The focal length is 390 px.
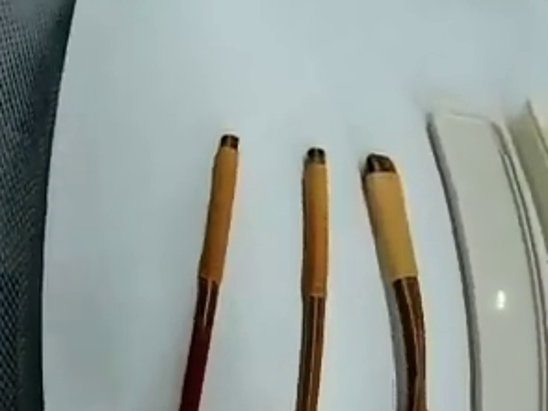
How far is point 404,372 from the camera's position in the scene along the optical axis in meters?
0.142

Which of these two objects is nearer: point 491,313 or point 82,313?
point 82,313

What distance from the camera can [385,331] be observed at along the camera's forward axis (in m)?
0.149

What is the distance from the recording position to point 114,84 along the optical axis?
0.168 meters

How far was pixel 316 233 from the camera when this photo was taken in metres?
0.155

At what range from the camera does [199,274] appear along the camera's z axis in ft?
0.465

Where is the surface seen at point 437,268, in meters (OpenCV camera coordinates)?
(0.075, 0.026, 0.165)

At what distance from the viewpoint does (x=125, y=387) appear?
0.120 meters

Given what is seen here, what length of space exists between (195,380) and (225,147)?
9.4 cm

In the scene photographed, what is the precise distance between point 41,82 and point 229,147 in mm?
107

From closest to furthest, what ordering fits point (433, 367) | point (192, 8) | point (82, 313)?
point (82, 313), point (433, 367), point (192, 8)

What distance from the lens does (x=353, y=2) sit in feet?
0.751

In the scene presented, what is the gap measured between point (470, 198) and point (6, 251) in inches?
8.56

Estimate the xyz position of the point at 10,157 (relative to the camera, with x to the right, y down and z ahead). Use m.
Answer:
(-0.114, -0.025, 0.144)

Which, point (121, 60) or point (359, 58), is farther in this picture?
point (359, 58)

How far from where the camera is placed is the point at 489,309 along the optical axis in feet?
0.533

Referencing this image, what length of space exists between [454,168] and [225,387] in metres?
0.150

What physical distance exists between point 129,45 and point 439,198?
0.170 metres

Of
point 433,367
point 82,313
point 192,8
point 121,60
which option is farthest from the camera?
point 192,8

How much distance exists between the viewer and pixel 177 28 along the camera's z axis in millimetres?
190

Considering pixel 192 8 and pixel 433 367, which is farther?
pixel 192 8

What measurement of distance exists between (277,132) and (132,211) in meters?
0.072

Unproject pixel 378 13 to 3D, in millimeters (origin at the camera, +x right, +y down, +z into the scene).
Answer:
(73, -123, 229)
